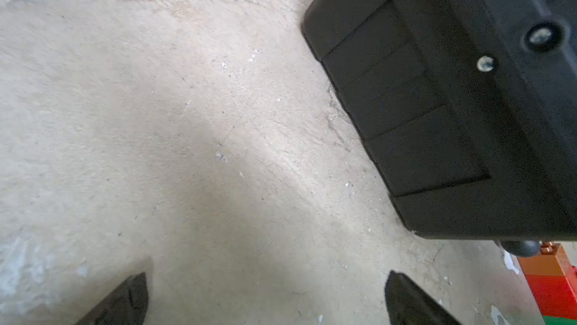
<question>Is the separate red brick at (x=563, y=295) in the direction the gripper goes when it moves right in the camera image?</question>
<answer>Yes.</answer>
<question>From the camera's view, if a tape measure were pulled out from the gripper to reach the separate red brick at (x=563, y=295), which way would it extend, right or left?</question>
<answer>Right.</answer>
